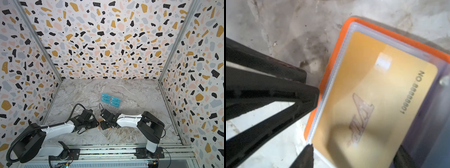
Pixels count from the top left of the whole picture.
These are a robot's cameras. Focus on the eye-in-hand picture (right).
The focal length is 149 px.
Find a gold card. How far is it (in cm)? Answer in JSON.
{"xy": [373, 101], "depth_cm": 9.0}
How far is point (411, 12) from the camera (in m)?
0.096
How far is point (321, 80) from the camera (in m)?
0.118
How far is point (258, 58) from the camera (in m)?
0.092
